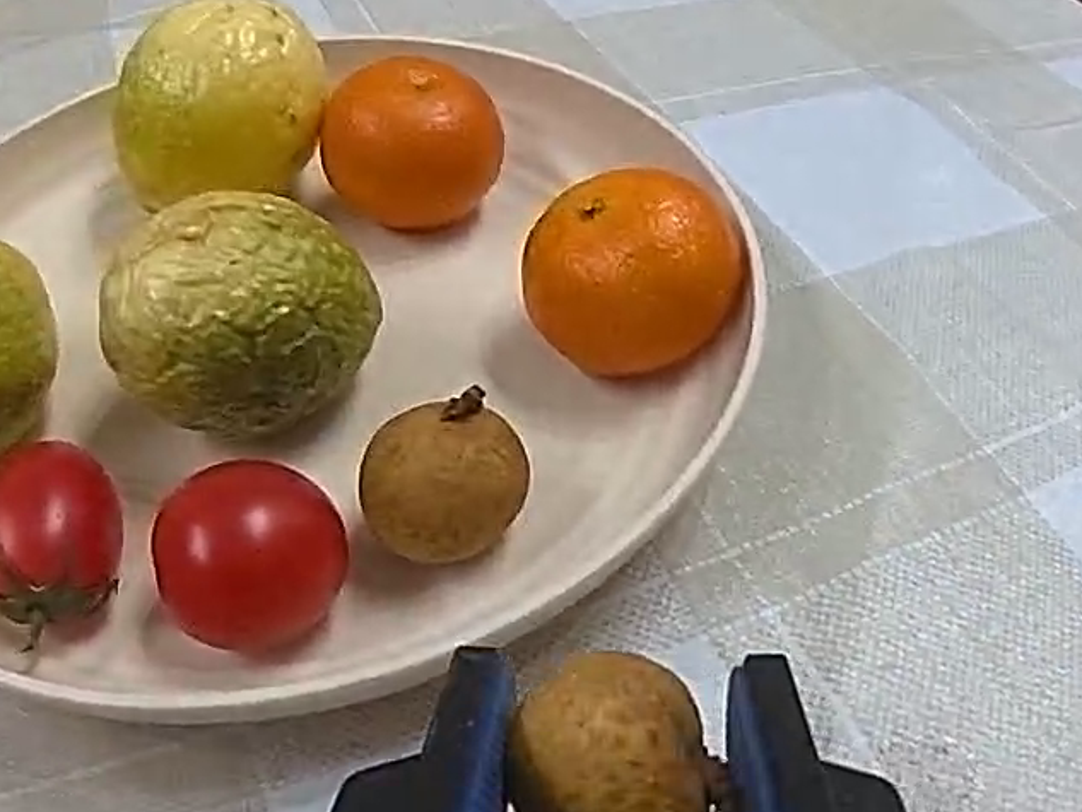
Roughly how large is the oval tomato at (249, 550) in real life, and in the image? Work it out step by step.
Physical span ≈ 3.4 cm
Edge pixels: (234, 463), (267, 648)
Span in pixels = sqrt((267 - 234)^2 + (648 - 463)^2) = 188 px
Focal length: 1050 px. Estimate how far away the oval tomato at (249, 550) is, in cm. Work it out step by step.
Distance from the camera = focal length * physical span / span in pixels = 1050 * 3.4 / 188 = 19.0 cm
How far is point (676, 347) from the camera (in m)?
0.231
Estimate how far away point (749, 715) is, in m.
0.108
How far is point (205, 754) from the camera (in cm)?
18.1
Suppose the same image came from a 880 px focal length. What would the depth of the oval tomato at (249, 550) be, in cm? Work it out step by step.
Distance from the camera = focal length * physical span / span in pixels = 880 * 3.4 / 188 = 15.9 cm
